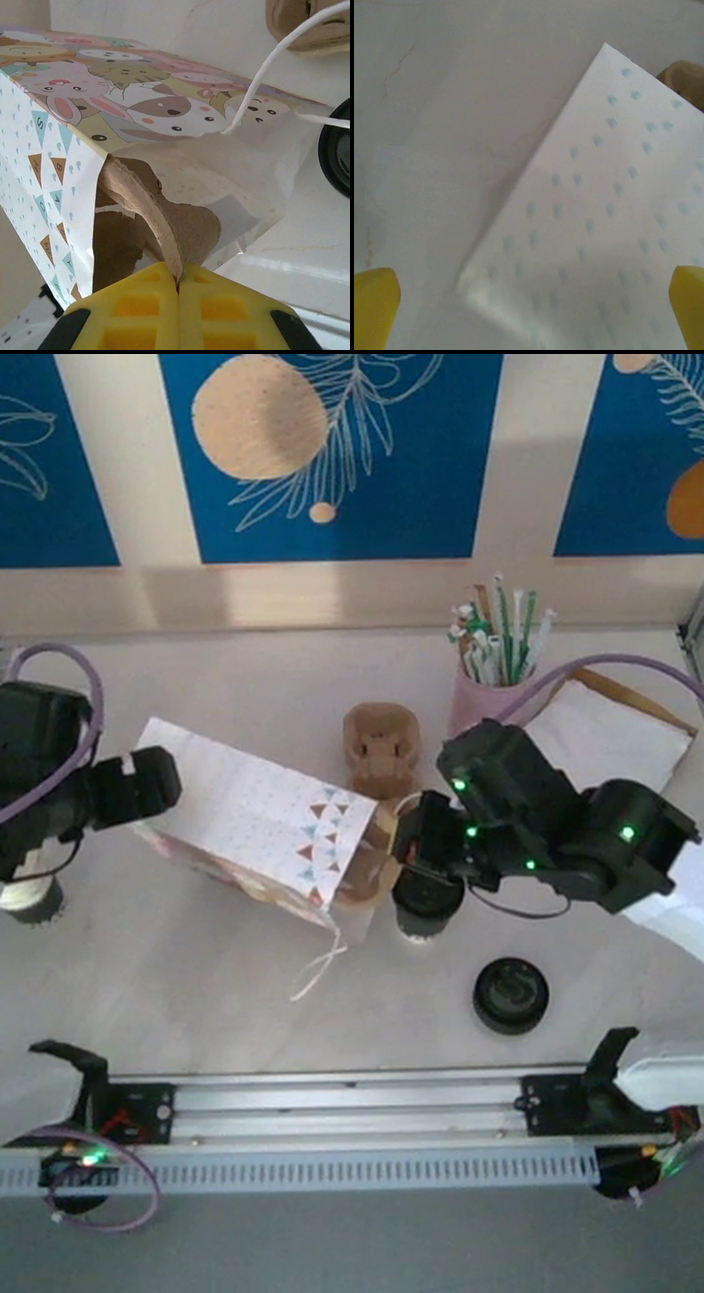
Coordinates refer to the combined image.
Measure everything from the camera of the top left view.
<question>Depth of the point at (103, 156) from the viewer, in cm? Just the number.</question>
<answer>9.5</answer>
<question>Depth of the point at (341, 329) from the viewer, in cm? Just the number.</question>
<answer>32.2</answer>
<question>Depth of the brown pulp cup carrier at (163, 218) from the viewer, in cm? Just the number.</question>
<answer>8.6</answer>
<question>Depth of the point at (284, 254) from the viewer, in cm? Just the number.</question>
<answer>35.8</answer>
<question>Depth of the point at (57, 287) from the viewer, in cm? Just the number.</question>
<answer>15.1</answer>
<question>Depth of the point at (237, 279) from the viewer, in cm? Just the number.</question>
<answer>40.2</answer>
